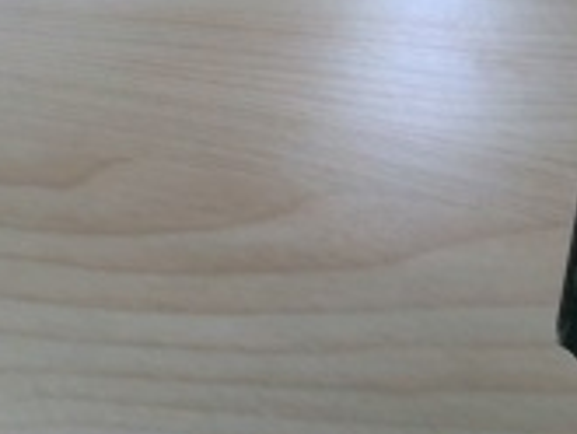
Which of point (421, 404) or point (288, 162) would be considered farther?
point (288, 162)

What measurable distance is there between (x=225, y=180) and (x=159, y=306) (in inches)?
1.63

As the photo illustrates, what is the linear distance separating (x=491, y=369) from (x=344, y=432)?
34mm

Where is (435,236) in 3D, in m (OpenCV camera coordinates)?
(0.034, 0.004, 0.186)

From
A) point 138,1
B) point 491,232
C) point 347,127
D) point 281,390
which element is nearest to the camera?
point 281,390

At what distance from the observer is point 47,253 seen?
0.566ft

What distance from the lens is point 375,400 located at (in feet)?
0.512

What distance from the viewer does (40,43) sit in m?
0.225

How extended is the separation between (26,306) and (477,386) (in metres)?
0.096

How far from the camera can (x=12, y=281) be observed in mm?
166

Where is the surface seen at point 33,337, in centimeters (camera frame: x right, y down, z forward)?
(-5.4, 2.6, 15.7)

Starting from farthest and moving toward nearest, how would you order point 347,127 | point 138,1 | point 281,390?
1. point 138,1
2. point 347,127
3. point 281,390

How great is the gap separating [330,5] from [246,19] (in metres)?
0.029

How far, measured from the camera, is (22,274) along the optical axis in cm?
16.8

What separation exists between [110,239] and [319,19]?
108 mm

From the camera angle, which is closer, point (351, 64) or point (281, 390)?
point (281, 390)

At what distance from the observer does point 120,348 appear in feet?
0.519

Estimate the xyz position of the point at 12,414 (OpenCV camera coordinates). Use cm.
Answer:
(-5.4, 3.9, 14.6)

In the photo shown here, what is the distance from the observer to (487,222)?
0.190 meters

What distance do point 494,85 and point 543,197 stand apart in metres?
0.044

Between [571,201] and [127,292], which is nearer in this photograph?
[127,292]

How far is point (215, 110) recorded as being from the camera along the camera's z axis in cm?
21.0

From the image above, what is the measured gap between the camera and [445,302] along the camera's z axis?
17.3 cm
